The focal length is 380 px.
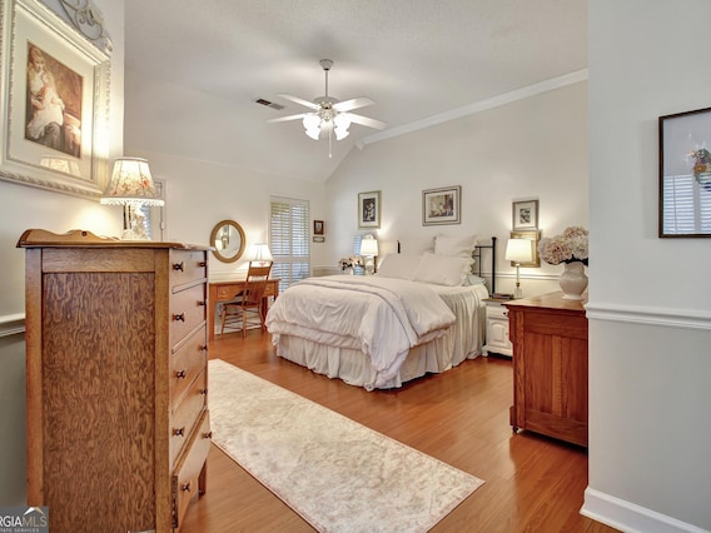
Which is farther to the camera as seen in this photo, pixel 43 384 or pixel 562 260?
pixel 562 260

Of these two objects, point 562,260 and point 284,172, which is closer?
point 562,260

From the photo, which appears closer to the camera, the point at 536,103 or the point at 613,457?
the point at 613,457

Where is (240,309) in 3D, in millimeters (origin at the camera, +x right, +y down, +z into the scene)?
(-1648, 625, 5531)

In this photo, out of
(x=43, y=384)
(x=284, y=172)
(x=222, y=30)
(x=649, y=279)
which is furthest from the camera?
(x=284, y=172)

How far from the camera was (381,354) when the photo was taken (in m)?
3.15

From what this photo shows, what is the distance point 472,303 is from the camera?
4218 millimetres

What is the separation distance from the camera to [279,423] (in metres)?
2.64

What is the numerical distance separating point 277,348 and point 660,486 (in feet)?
11.9

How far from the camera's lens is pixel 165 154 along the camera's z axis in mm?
5174

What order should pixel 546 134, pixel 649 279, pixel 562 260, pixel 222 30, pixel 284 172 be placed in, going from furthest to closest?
1. pixel 284 172
2. pixel 546 134
3. pixel 222 30
4. pixel 562 260
5. pixel 649 279

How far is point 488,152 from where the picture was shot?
15.8 ft

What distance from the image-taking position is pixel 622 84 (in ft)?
5.17

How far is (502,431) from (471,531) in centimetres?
102

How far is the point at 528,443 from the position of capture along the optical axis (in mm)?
2308

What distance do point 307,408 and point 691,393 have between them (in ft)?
7.53

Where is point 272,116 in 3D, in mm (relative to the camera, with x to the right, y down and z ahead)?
(-1162, -2103, 5361)

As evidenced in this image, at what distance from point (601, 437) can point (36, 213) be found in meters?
2.53

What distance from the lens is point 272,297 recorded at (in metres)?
6.07

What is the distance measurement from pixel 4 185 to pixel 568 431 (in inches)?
114

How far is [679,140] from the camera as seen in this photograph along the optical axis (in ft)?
4.73

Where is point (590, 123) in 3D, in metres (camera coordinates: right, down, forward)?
(1.07, -0.66, 1.69)

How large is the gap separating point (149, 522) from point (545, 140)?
4761mm
